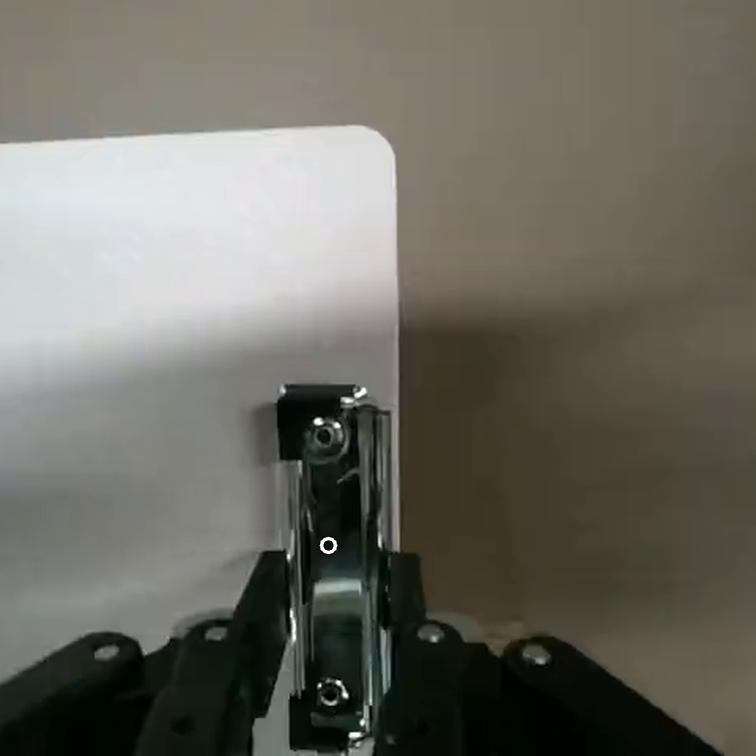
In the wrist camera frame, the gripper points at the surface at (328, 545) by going up.
